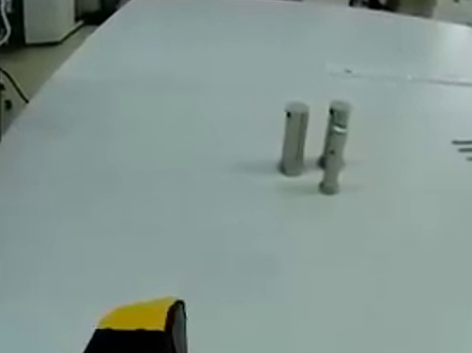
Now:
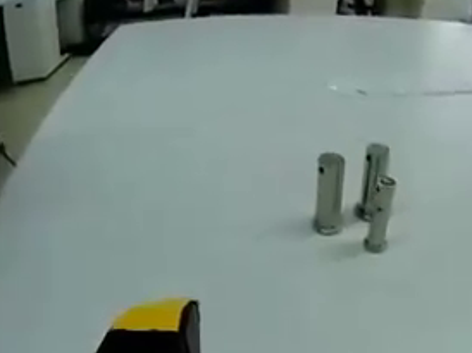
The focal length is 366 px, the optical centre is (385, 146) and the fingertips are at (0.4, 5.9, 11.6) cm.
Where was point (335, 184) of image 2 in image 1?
[299, 130]
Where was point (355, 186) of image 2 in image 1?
[319, 138]
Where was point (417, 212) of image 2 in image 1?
[373, 169]
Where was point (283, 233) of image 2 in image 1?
[250, 170]
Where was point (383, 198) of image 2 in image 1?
[335, 143]
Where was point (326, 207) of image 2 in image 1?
[290, 152]
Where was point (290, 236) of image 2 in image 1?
[255, 173]
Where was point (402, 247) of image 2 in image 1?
[353, 194]
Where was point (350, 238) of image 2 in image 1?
[307, 180]
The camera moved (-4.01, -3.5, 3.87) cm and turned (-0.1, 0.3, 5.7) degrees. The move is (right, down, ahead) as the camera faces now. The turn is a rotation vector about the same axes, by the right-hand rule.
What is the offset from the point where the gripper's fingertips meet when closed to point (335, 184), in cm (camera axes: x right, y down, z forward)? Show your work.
In image 1: (299, 130)
Lens distortion: small
With the camera's turn undone = (299, 130) rotated by (0.1, -0.3, -5.7) degrees = (296, 138)
Shift in y = 138 - 184 = -46 px
Pixels from centre = 138 - 146 = -8 px
Depth = (focal length × move down - pixels from centre × move ahead) / shift = (366 × (-3.5) - (-8) × 3.87) / (-46) = (-1281 - (-30.96)) / (-46) = -1250.04 / (-46) = 27.2 cm
Right of the camera = (x - centre x) × depth / focal length = (335 - 385) × 27.2 / 366 = -3.7 cm
Down from the camera = (y - centre y) × depth / focal length = (184 - 146) × 27.2 / 366 = 2.8 cm
From the fingertips = (right, down, depth) - fingertips = (-3.7, 2.8, 27.2) - (0.4, 5.9, 11.6) = (-4.1, -3.1, 15.6) cm
If I closed now, would that point be between the fingertips? no
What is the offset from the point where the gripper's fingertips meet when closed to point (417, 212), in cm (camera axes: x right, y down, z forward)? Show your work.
In image 1: (373, 169)
Lens distortion: small
With the camera's turn undone = (373, 169) rotated by (0.1, -0.3, -5.7) degrees = (373, 170)
Shift in x = 373 - 417 = -44 px
Pixels from centre = 373 - 385 = -12 px
Depth = (focal length × move right - pixels from centre × move ahead) / shift = (366 × (-4.01) - (-12) × 3.87) / (-44) = (-1467.66 - (-46.44)) / (-44) = -1421.22 / (-44) = 32.3 cm
Right of the camera = (x - centre x) × depth / focal length = (417 - 385) × 32.3 / 366 = 2.8 cm
Down from the camera = (y - centre y) × depth / focal length = (212 - 146) × 32.3 / 366 = 5.8 cm
From the fingertips = (right, down, depth) - fingertips = (2.8, 5.8, 32.3) - (0.4, 5.9, 11.6) = (2.4, -0.1, 20.7) cm
If I closed now, would that point be between the fingertips? no
